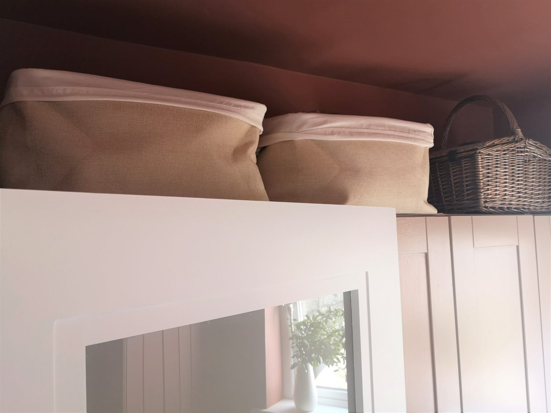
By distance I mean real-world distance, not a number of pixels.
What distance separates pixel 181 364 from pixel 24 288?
19cm

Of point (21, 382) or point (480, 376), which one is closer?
point (21, 382)

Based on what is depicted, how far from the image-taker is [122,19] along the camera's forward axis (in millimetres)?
742

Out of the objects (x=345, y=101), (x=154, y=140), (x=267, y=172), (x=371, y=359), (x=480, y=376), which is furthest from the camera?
(x=345, y=101)

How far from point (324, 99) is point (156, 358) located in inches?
34.7

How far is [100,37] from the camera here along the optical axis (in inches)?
31.3

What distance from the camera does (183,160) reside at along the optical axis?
562mm

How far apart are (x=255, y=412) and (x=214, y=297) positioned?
170 millimetres

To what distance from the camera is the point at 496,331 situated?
3.09ft

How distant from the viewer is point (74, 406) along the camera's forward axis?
33 cm

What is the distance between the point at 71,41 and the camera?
765 mm

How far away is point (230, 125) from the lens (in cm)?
61

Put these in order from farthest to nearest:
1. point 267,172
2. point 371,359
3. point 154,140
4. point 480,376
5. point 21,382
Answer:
1. point 480,376
2. point 267,172
3. point 371,359
4. point 154,140
5. point 21,382

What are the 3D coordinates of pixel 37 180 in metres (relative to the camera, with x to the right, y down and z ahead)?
(-0.29, -0.03, 0.50)

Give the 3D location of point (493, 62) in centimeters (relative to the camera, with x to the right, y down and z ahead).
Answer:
(57, -38, 107)

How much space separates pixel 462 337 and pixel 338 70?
2.33 ft

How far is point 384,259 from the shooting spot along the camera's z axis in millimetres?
698

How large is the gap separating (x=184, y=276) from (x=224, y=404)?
173 mm

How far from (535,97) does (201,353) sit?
4.72ft

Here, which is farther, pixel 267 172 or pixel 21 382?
pixel 267 172

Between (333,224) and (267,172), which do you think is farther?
(267,172)

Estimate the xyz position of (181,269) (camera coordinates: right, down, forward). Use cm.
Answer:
(-9, 6, 40)

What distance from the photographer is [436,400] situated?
0.84 metres
